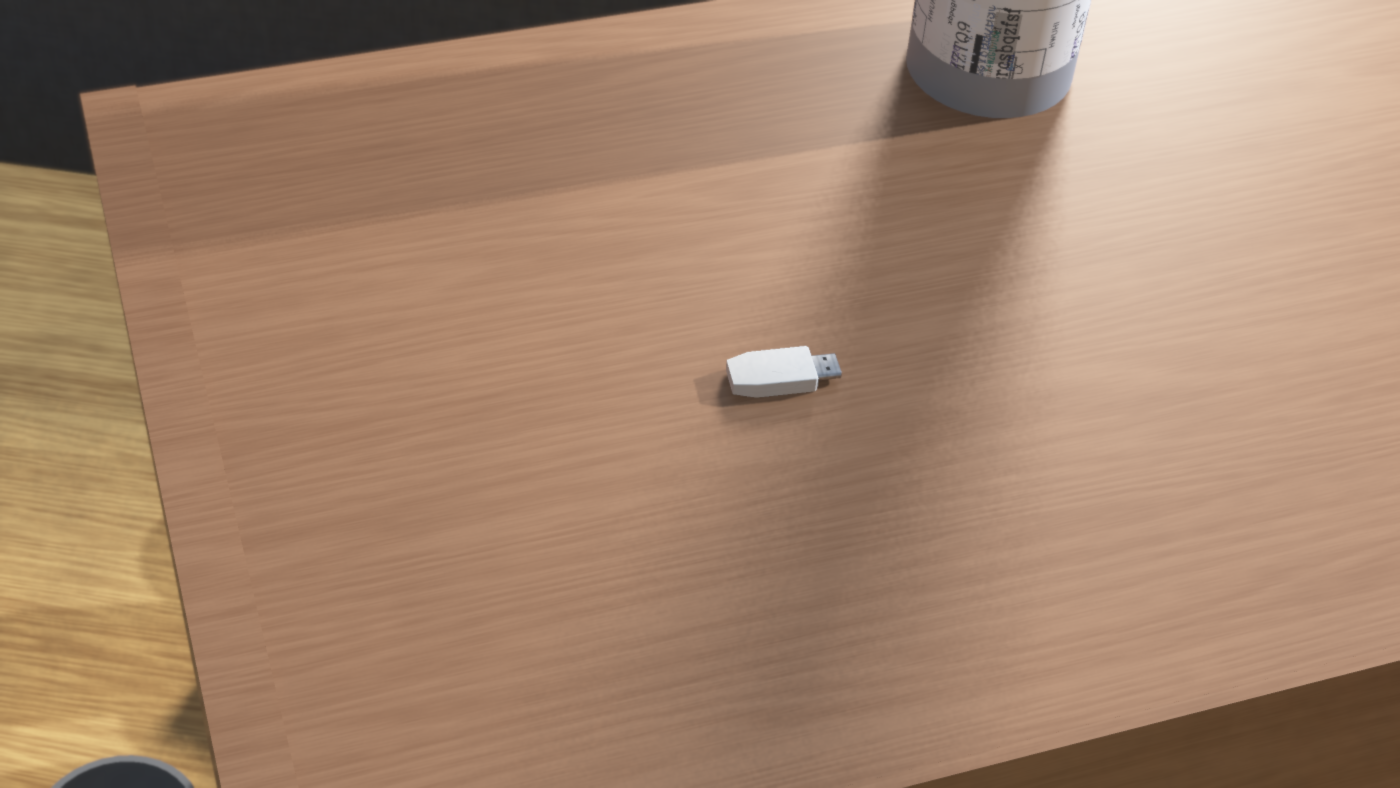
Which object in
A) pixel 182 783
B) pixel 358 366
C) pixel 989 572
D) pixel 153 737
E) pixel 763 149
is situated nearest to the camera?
pixel 989 572

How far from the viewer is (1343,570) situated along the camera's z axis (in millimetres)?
525

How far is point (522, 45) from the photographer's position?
65.2 centimetres

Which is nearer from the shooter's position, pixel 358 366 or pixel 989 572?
pixel 989 572

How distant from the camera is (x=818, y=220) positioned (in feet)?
1.981

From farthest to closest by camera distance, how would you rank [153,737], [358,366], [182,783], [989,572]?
[153,737], [182,783], [358,366], [989,572]

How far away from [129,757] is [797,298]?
42.6cm

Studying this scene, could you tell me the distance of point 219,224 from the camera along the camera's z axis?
589mm

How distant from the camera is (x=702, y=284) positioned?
58.3cm

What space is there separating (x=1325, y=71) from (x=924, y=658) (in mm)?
274

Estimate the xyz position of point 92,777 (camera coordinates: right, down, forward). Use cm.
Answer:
(-24.9, 15.7, 86.9)

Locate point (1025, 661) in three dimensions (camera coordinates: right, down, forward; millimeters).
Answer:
(77, 63, 500)

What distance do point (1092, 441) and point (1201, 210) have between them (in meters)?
0.103

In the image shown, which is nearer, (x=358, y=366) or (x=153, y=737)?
(x=358, y=366)

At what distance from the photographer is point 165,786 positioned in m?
0.874

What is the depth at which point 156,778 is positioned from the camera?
873 millimetres

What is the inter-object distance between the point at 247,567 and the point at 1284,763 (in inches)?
10.19

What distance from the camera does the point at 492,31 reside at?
1.305 m

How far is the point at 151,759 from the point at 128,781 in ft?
0.055

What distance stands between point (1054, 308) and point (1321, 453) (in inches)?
3.21

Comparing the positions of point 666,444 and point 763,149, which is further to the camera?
point 763,149

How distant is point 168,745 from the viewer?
3.285 ft

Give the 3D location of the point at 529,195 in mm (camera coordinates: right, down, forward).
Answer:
(-49, -57, 604)
